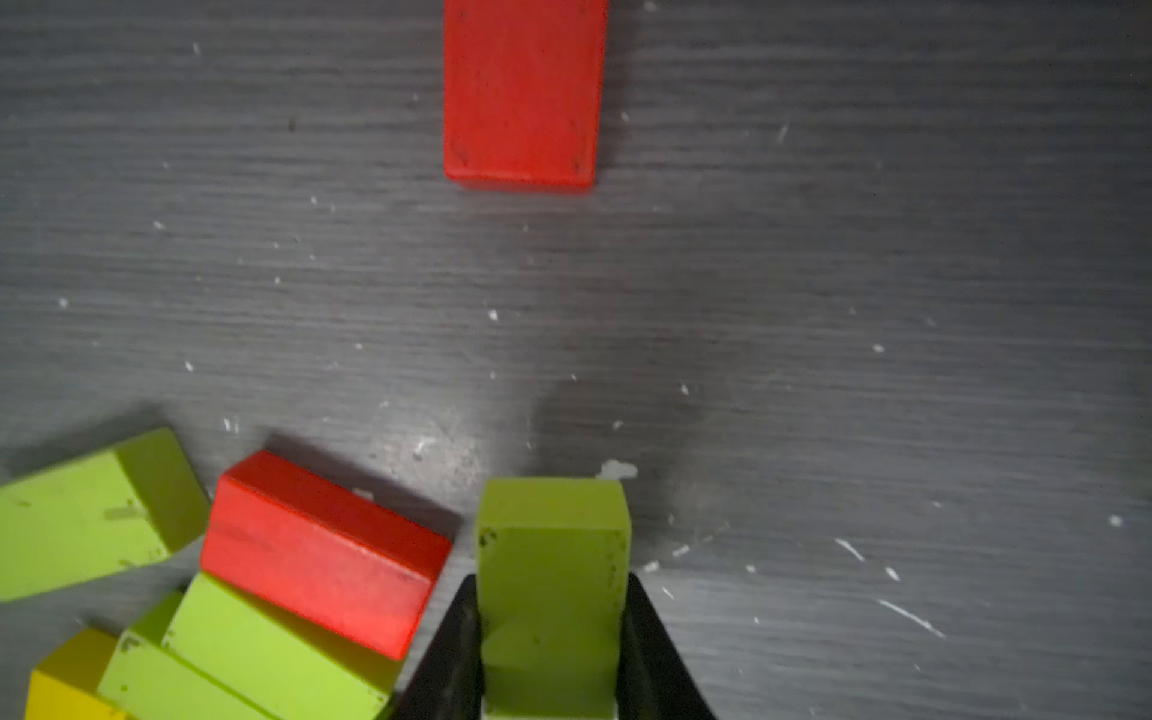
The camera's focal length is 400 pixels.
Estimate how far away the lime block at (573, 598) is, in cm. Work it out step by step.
True span ≈ 2.8 cm
Edges: (477, 598), (626, 598)
Span in pixels = 626 - 477 = 149 px
Depth = focal length · true span / span in pixels = 400 · 2.8 / 149 = 7.5 cm
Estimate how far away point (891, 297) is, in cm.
8.8
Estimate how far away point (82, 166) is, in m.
0.10
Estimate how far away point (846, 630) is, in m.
0.11
